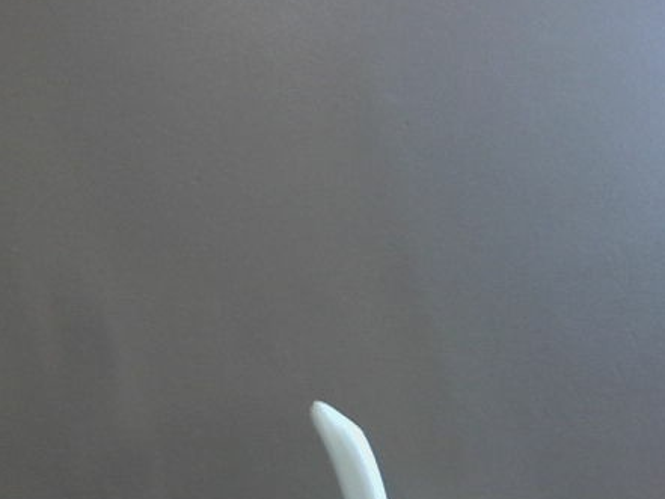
Where along the depth axis is the surface at [456, 12], counting from the camera? (Unit: metres) -> about 0.302 metres
How far is the surface at [297, 475] located from the surface at [517, 76]? (Unit: metres) -> about 0.190 metres
In terms of distance from the camera, does the surface at [517, 76] exceed the surface at [181, 169]? -> yes
What's the z-distance of the surface at [373, 282] from the camera? (Unit: metres) -> about 0.264 metres
Measure the straight-line distance from the surface at [456, 12] to the surface at [373, 282]. (Unit: metres) -> about 0.126 metres
what is distance of the surface at [98, 222] to the camera
(Unit: metres) -> about 0.239 metres
What depth would a depth sensor at the camera report for the surface at [317, 56]? (Unit: metres) -> about 0.278 metres
How far does the surface at [297, 475] lie from the point of view of this shot? (Unit: metres) -> about 0.239 metres
